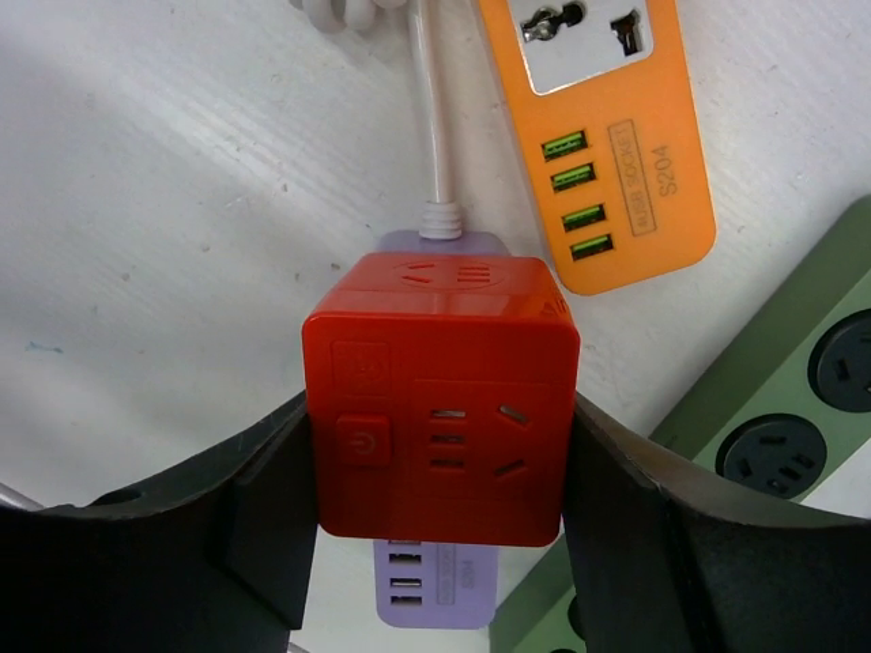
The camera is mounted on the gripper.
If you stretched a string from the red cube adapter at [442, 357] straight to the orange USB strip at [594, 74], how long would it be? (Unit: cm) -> about 9.1 cm
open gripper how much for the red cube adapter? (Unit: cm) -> about 5.7 cm
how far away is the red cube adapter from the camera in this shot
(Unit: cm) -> about 11.2 cm
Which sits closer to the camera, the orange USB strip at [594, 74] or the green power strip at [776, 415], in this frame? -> the orange USB strip
